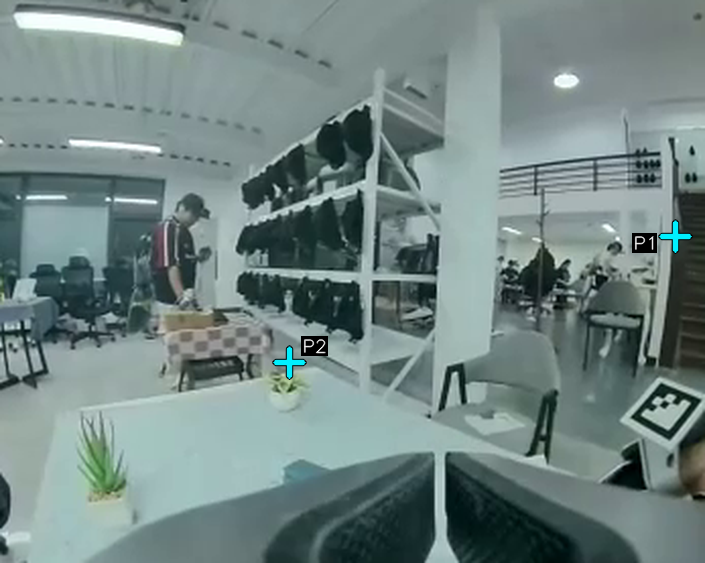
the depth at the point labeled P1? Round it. The point labeled P1 sits about 1.7 m away.
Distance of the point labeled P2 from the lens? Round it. It's 2.9 m away.
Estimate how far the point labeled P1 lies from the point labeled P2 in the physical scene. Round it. 3.8 m
